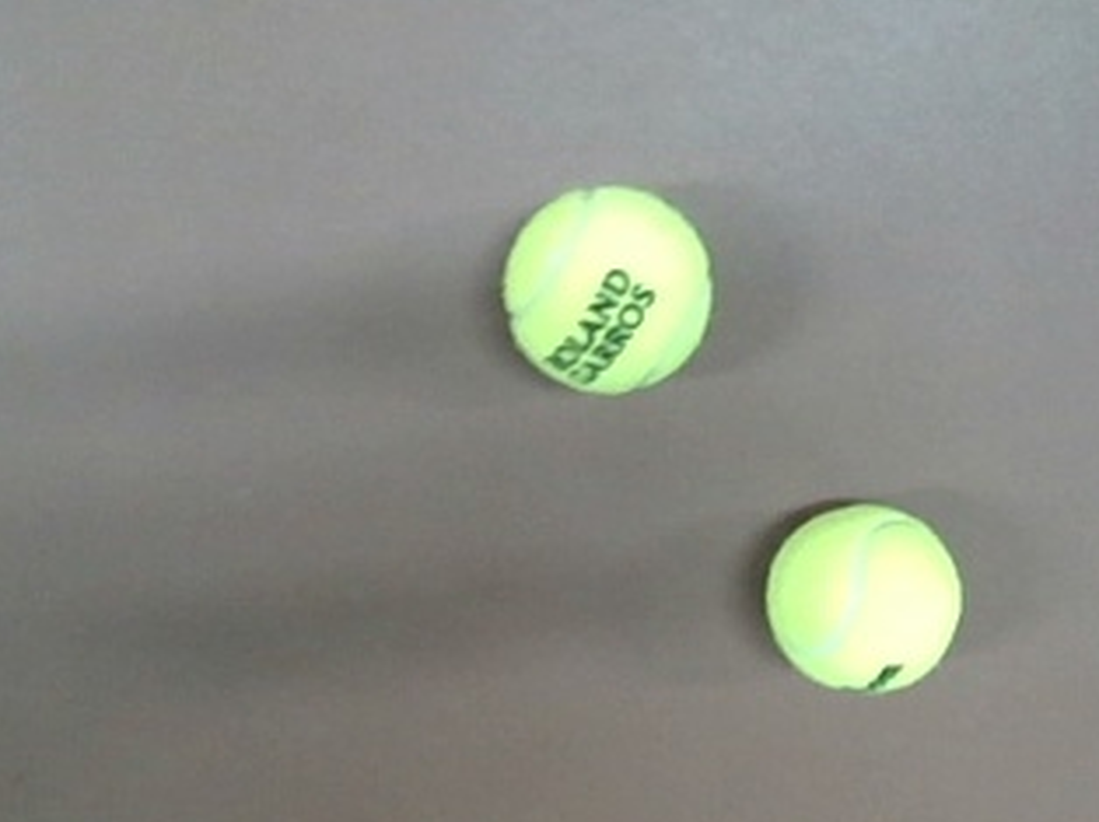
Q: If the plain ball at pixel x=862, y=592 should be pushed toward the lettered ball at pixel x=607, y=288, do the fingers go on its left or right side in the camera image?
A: right
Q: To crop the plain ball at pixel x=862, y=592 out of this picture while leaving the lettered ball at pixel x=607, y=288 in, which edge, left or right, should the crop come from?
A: right
